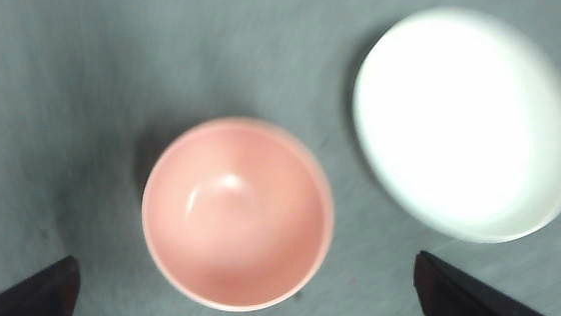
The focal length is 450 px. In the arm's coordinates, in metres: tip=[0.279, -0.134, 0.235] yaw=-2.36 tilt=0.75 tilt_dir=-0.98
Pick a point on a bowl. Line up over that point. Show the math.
Bowl: at (238, 213)
Where the gripper would land: (205, 304)
Gap right in the picture ≈ 0.027 m
Gap up in the picture ≈ 0.069 m
Picture right, in the arm's axes = (cos(yaw), sin(yaw)) = (cos(-2.36), sin(-2.36)) = (-0.710, -0.704)
Picture up, in the arm's axes = (-sin(yaw), cos(yaw)) = (0.704, -0.710)
Move = gap right * picture right + gap up * picture up = 0.027 * (-0.710, -0.704) + 0.069 * (0.704, -0.710) = (0.029, -0.068) m
Target = tip + move = (0.279, -0.134) + (0.029, -0.068) = (0.308, -0.202) m
Distance to move = sqrt(0.029^2 + (-0.068)^2) = 0.074 m
Lined up before the move (within 0.02 m)? 0.074 >= 0.02, so no
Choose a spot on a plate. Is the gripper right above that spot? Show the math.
Plate: at (461, 122)
Where the gripper would land: (205, 304)
Gap right in the picture ≈ 0.226 m
Gap up in the picture ≈ 0.156 m
Picture right, in the arm's axes = (cos(yaw), sin(yaw)) = (cos(-2.36), sin(-2.36)) = (-0.710, -0.704)
Picture up, in the arm's axes = (-sin(yaw), cos(yaw)) = (0.704, -0.710)
Move = gap right * picture right + gap up * picture up = 0.226 * (-0.710, -0.704) + 0.156 * (0.704, -0.710) = (-0.051, -0.270) m
Target = tip + move = (0.279, -0.134) + (-0.051, -0.270) = (0.228, -0.404) m
Distance to move = sqrt((-0.051)^2 + (-0.270)^2) = 0.275 m
Lined up (within 0.02 m)? 0.275 >= 0.02, so no
